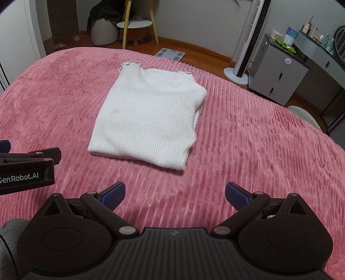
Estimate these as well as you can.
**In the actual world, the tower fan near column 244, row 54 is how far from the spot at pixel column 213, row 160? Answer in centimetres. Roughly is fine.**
roughly 136 centimetres

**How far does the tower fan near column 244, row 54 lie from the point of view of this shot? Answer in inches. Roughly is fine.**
roughly 47 inches

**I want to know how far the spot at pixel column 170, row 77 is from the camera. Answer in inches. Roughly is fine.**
roughly 15 inches

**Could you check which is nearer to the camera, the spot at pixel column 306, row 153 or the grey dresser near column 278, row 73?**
the spot at pixel column 306, row 153

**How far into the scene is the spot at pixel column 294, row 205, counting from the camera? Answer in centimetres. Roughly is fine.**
roughly 7 centimetres

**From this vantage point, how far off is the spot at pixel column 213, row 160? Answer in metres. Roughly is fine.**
roughly 0.31 metres

